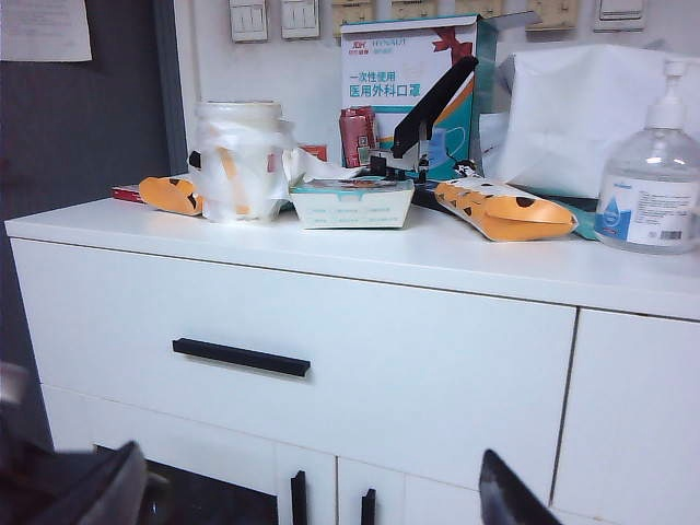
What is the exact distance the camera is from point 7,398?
1.006ft

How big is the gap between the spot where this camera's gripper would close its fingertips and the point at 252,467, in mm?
490

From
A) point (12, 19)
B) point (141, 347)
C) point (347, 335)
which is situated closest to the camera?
point (347, 335)

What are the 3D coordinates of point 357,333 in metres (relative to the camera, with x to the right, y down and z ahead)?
(0.001, 0.065, 0.447)

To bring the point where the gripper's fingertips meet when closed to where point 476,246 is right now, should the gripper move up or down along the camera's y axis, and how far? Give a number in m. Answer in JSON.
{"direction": "up", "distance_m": 0.051}

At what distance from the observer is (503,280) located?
0.392 metres

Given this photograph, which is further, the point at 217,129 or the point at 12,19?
the point at 12,19

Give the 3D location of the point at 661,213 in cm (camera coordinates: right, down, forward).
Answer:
(25.9, -4.0, 42.5)

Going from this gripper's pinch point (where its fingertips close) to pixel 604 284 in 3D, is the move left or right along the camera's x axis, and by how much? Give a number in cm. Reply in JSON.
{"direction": "right", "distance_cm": 19.3}

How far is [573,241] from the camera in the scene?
0.482m

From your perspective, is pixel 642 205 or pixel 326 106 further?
pixel 326 106

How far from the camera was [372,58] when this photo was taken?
855 mm

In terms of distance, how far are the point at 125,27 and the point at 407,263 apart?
111.0 centimetres

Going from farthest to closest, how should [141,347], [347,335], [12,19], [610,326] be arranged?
1. [12,19]
2. [141,347]
3. [347,335]
4. [610,326]

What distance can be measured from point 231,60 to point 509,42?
61.8 centimetres

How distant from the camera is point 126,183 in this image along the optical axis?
50.13 inches

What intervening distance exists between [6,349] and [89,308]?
84.9 centimetres

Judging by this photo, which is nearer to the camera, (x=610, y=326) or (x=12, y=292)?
(x=610, y=326)

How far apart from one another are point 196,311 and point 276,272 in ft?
0.347

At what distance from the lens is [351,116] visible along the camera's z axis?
2.735 feet

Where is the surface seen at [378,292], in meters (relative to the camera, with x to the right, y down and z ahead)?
(0.020, 0.027, 0.429)

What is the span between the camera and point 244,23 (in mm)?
1106

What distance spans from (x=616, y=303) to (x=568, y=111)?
280 millimetres

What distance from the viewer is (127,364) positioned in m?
0.558

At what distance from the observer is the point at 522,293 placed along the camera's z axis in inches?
15.32

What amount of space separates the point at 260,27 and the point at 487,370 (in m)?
0.963

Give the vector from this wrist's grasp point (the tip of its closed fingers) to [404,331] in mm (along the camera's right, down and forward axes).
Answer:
(50, 24, 335)
